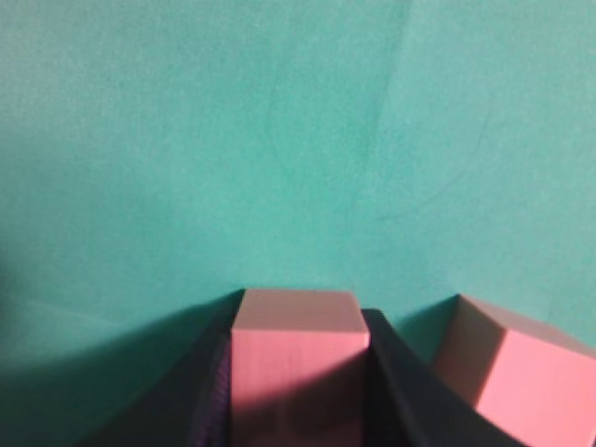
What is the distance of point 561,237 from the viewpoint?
0.131 m

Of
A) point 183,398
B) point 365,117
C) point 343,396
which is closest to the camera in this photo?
point 183,398

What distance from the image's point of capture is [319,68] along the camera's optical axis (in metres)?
0.127

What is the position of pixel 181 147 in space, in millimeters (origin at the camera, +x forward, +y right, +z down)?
(129, -33, -17)

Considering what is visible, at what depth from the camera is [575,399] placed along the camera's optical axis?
0.108 meters

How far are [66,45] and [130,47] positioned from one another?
17mm

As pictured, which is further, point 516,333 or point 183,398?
point 516,333

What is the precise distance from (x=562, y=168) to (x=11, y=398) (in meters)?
0.172

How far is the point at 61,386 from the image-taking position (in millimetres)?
134

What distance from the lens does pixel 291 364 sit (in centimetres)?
9.9

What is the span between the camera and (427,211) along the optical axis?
0.428 ft

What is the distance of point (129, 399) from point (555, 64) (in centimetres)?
15.3

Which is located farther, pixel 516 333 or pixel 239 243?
pixel 239 243

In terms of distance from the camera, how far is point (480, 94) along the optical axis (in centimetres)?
12.7

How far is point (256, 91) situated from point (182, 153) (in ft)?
0.089

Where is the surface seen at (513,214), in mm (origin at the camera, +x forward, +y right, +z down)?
(131, 61, 2)

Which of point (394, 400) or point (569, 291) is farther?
point (569, 291)

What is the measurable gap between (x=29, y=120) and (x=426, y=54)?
0.111 metres

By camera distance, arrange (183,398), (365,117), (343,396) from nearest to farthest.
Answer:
(183,398), (343,396), (365,117)

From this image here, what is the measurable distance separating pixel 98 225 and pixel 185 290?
0.100 feet

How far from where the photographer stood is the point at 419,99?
0.127m

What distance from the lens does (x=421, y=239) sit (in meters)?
0.131

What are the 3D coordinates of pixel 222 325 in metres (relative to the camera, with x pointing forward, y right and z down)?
(0.104, -0.018, 0.027)
